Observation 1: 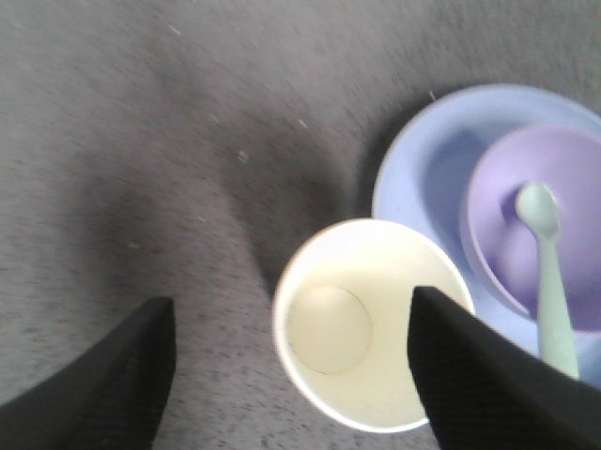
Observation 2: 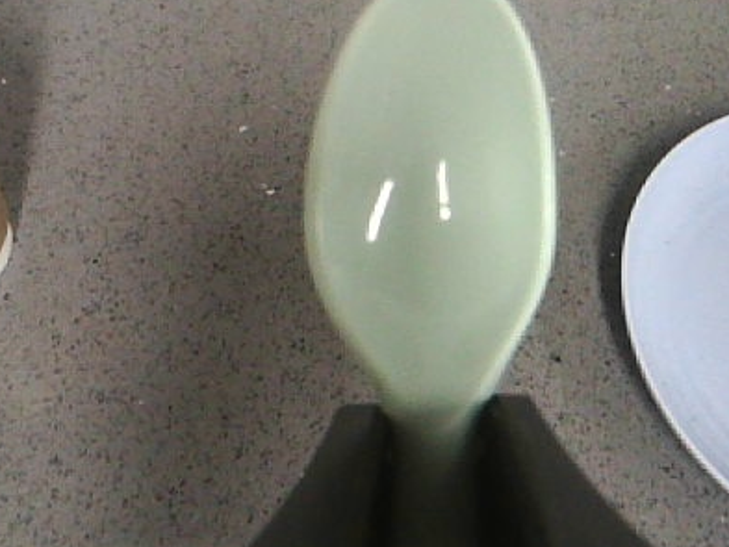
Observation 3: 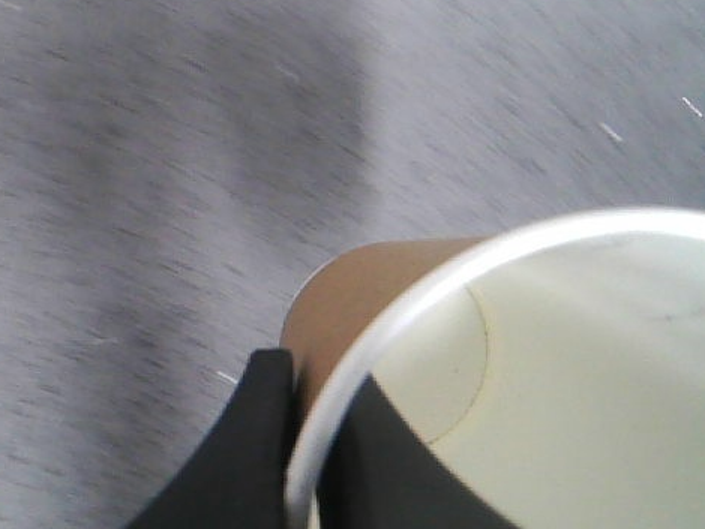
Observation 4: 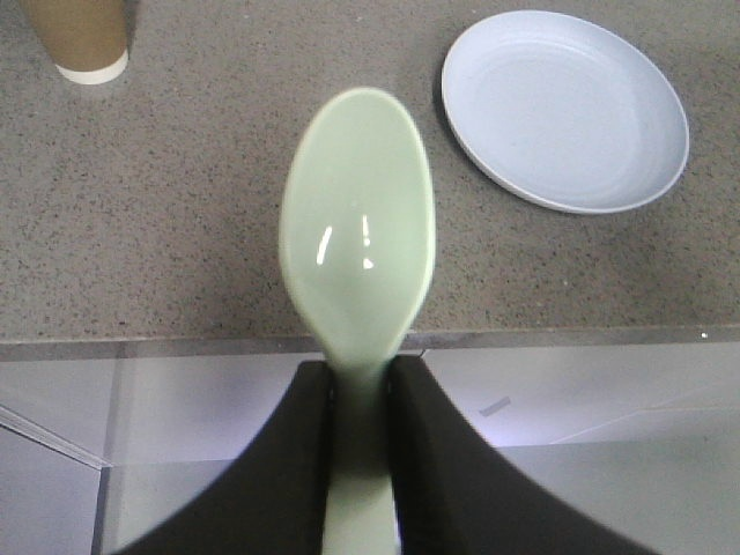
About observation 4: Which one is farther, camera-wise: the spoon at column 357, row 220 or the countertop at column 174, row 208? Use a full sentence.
Between the spoon at column 357, row 220 and the countertop at column 174, row 208, the more distant from the lens is the countertop.
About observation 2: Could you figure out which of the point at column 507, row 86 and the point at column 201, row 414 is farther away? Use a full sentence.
Of the two, the point at column 507, row 86 and the point at column 201, row 414, the farther is the point at column 201, row 414.
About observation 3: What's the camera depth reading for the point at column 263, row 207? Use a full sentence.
The camera is separated from the point at column 263, row 207 by 30.9 cm.
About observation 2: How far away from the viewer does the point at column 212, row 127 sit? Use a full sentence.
The scene depth at the point at column 212, row 127 is 45.1 cm.
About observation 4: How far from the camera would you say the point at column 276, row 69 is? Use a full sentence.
Seen from the camera, the point at column 276, row 69 lies at a depth of 50.9 cm.
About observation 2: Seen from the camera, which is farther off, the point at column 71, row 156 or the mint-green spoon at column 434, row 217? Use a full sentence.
Ranking the point at column 71, row 156 and the mint-green spoon at column 434, row 217 by depth, the farther comes out as the point at column 71, row 156.
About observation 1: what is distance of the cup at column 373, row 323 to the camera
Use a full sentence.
Measured from the camera, the cup at column 373, row 323 is 31.5 cm away.
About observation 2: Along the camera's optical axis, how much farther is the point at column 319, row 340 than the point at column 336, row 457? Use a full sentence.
Taking the point at column 336, row 457 as the reference, the point at column 319, row 340 is farther away by 30.6 cm.
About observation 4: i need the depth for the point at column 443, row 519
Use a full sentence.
From where the picture was taken, the point at column 443, row 519 is about 6.5 cm away.
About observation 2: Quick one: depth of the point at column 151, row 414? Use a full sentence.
Along the camera's viewing axis, the point at column 151, row 414 is 38.9 cm out.
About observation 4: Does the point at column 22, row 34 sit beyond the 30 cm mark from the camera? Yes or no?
Yes
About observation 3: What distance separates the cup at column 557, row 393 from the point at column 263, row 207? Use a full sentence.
Between the cup at column 557, row 393 and the point at column 263, row 207, the distance is 16.8 cm.
